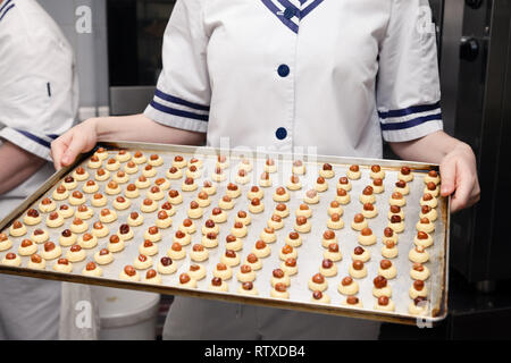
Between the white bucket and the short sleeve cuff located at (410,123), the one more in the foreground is the short sleeve cuff.
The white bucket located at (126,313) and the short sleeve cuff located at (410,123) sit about 1.15 m from each other.
